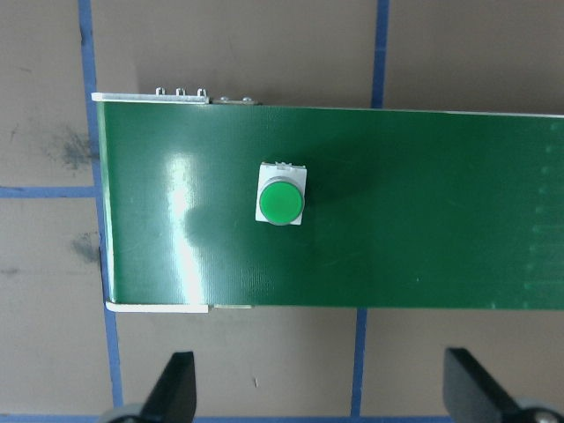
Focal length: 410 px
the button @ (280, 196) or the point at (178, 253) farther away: The point at (178, 253)
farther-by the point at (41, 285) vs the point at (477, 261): 73 mm
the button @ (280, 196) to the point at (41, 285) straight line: 279 mm
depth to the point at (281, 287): 311 mm
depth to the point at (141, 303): 311 mm
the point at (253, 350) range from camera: 402 mm
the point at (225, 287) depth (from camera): 311 mm
